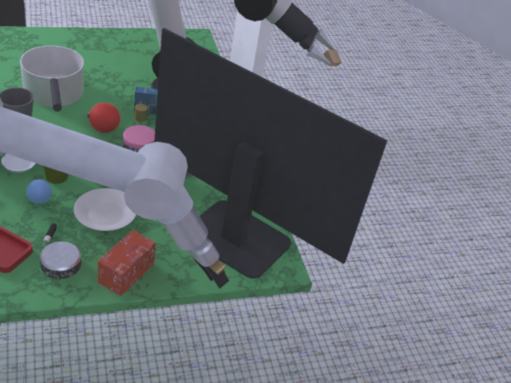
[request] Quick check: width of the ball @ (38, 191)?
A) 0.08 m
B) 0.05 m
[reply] B
